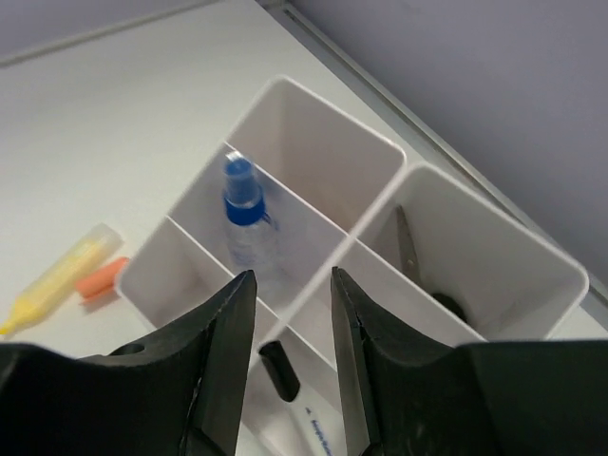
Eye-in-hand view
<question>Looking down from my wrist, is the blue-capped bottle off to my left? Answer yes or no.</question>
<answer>Yes</answer>
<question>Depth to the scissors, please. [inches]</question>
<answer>Roughly 9.2 in</answer>
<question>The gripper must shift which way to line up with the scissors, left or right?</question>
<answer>Right</answer>
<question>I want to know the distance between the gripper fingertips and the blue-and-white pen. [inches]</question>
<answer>Roughly 2.1 in</answer>
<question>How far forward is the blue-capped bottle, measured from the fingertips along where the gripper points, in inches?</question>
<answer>Roughly 2.3 in</answer>
